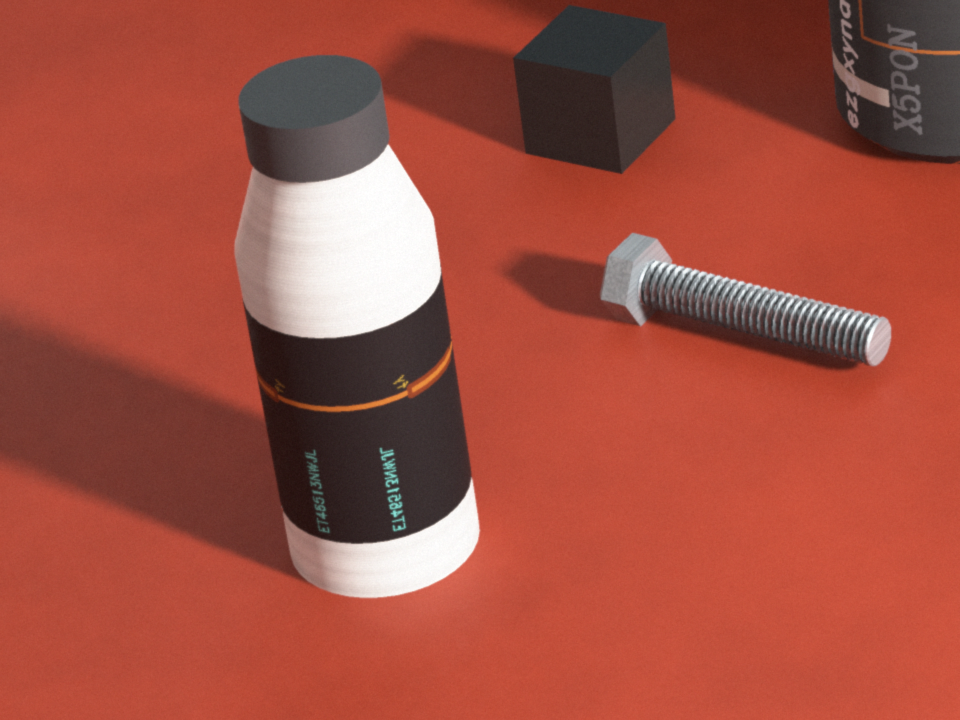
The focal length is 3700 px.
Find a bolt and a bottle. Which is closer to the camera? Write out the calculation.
Bolt: pixel (734, 304), depth ≈ 87.1 cm
Bottle: pixel (350, 336), depth ≈ 77.7 cm
Compare the depths: 77.7 < 87.1
Closer: bottle
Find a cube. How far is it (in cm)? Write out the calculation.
Position in the image: (595, 88)
Opposite edges: (580, 164), (608, 12)
Apparent size = √((608 - 580)² + (164 - 12)²) = 155 px
Actual size ≈ 4.0 cm
Distance from the camera = focal length · actual size / apparent size = 3700 · 4.0 / 155 = 95.5 cm
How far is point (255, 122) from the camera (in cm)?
76.1
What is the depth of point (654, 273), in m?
0.88
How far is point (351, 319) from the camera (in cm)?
77.5
